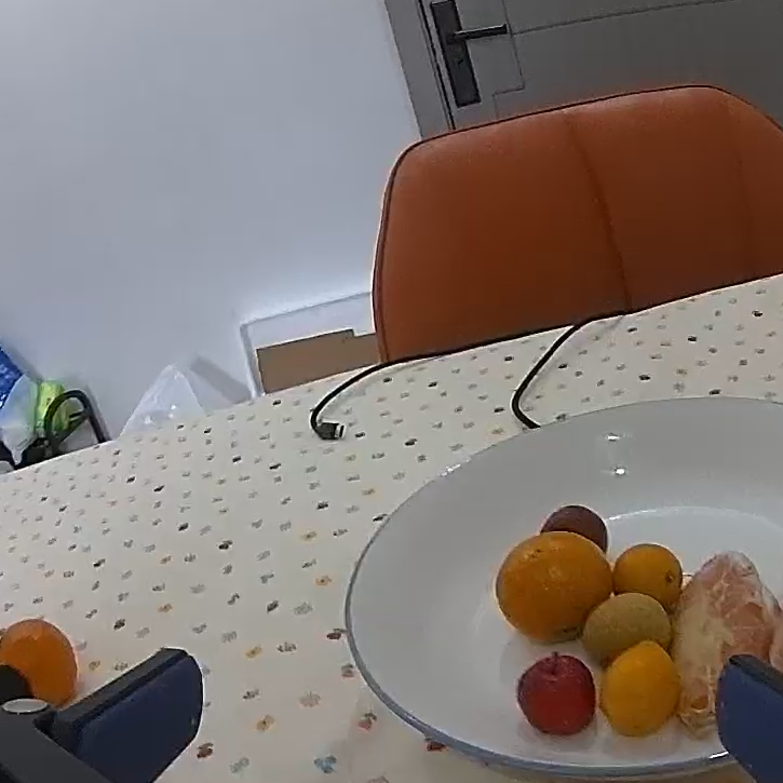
> Tell me whether the small red fruit at <554, 694> is left or right of the white bowl at <703, 444> in the image.
Left.
> To get the round greenish fruit at <628, 628> onto the white bowl at <703, 444>, is the required image direction down or up?
Up.
> Is the small red fruit at <554, 694> wider than 4 cm across?
No.
> If the robot picked up the small red fruit at <554, 694> and carried it over to the white bowl at <703, 444>, would it move up or down in the image?
Up.
> Does the round greenish fruit at <628, 628> have to shift right or left so it's in the horizontal middle of the photo?
Left.
